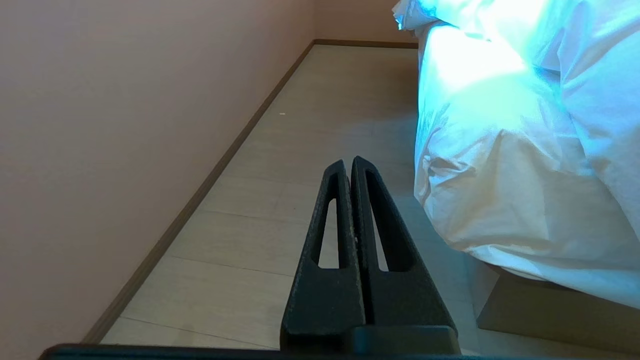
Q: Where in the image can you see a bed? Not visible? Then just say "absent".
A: (540, 309)
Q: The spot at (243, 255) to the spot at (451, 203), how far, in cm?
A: 69.6
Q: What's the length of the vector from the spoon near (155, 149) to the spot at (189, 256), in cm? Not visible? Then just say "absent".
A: absent
